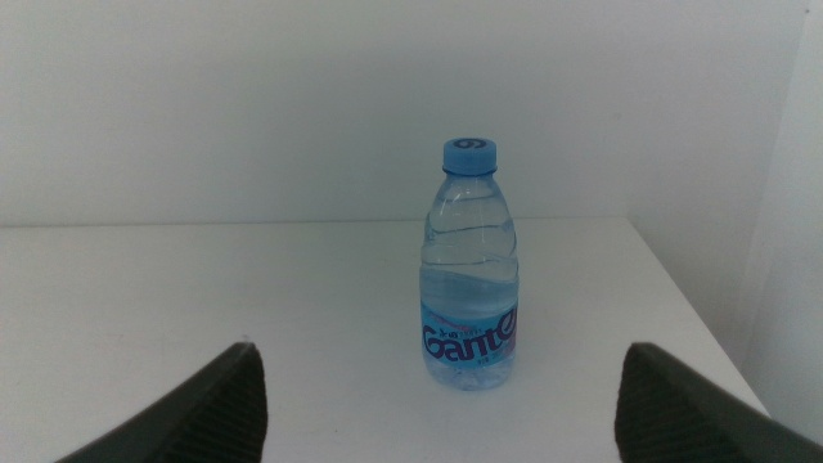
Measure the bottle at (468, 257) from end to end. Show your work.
Physical size ≈ 16.3 cm
Opposite edges: (468, 139), (468, 389)
Apparent size = 389 - 139 = 250 px
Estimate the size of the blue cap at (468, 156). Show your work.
Physical size ≈ 3.0 cm
Opposite edges: (444, 156), (495, 156)
Apparent size = 495 - 444 = 51 px
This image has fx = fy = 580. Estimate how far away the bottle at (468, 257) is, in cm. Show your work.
Depth = focal length × physical size / apparent size = 580 × 16.3 / 250 = 37.8 cm
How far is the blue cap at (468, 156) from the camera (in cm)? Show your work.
Depth = focal length × physical size / apparent size = 580 × 3.0 / 51 = 34.1 cm
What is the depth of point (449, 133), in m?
0.615
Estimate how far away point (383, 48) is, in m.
0.578
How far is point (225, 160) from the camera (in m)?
0.633
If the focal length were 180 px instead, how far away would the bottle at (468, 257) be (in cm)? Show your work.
Depth = focal length × physical size / apparent size = 180 × 16.3 / 250 = 11.7 cm
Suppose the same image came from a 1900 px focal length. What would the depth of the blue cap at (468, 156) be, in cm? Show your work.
Depth = focal length × physical size / apparent size = 1900 × 3.0 / 51 = 111.8 cm
